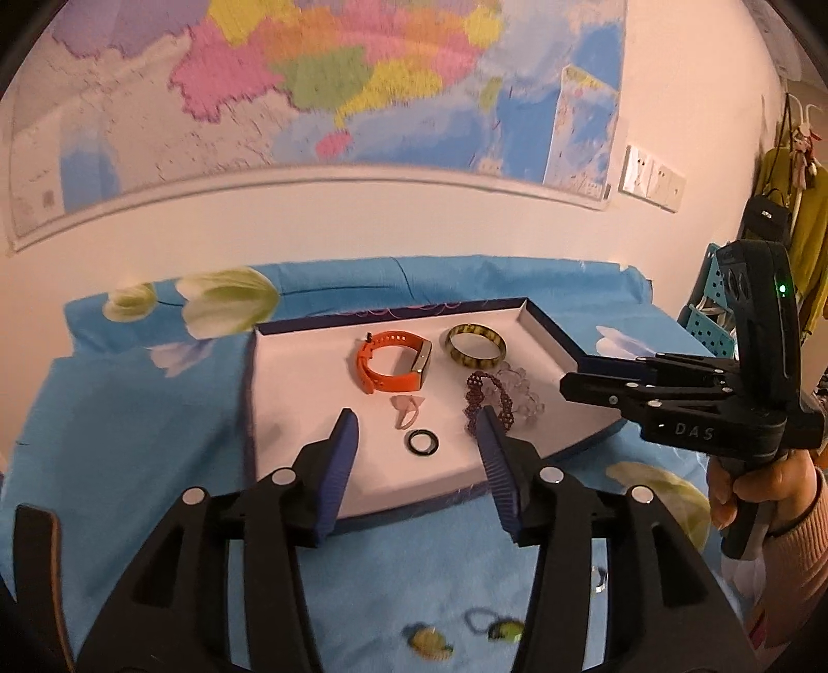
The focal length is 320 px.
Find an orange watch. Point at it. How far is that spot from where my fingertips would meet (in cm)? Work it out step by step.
Where the fingertips would meet: at (415, 417), depth: about 13.1 cm
Orange watch: at (409, 382), depth: about 25.0 cm
Forward = object depth - fingertip depth = 25.0 - 13.1 = 11.9 cm
Right of the fingertips: about -0.5 cm
Down from the fingertips: about 0.3 cm
Total distance = sqrt(forward^2 + right^2 + down^2) = sqrt(11.9^2 + (-0.5)^2 + 0.3^2) = 11.9 cm
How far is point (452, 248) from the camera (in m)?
0.398
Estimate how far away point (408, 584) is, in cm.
13.8
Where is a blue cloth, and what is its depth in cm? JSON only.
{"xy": [375, 583], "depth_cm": 13.6}
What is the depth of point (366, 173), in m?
0.308
